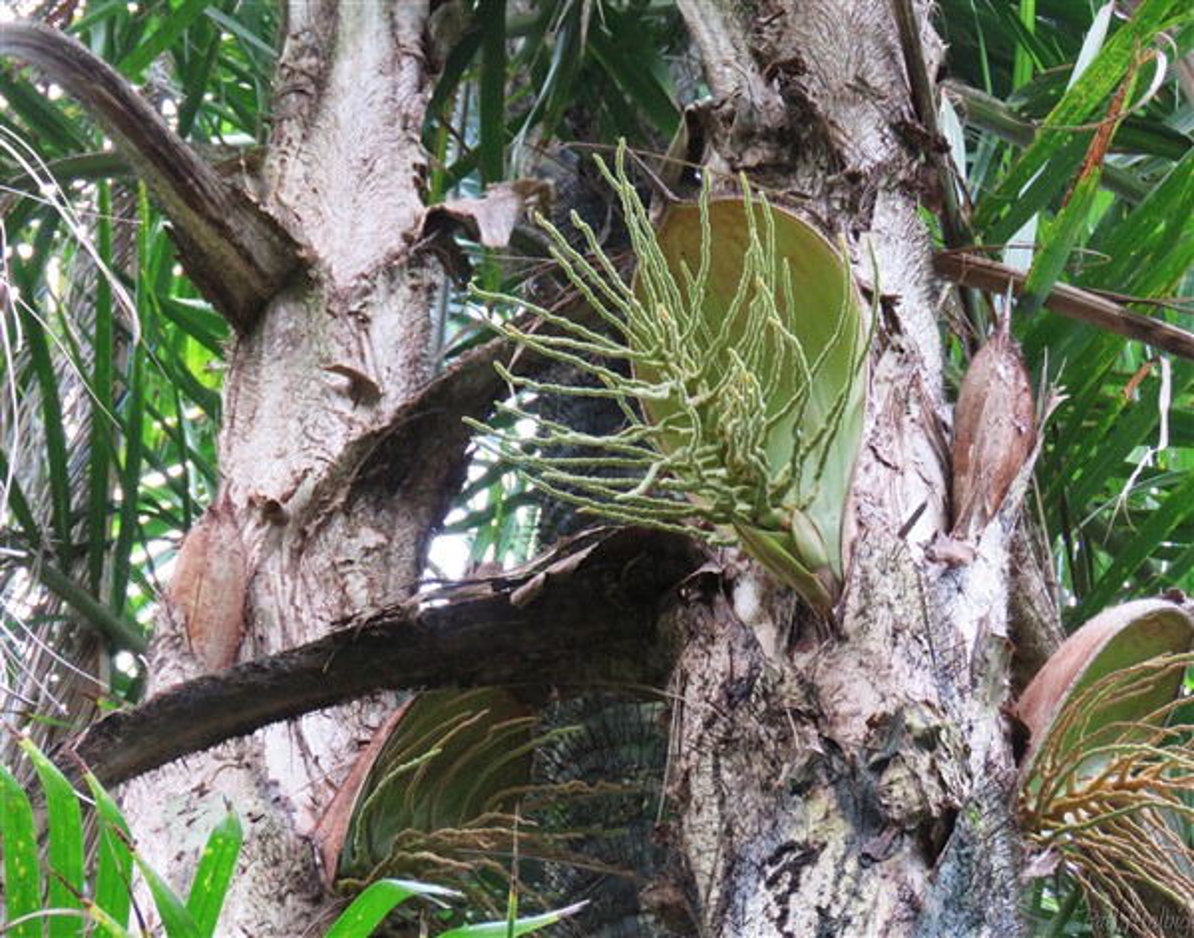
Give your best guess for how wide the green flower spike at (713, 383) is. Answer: 1.1 feet
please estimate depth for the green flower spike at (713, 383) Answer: 6.9 feet
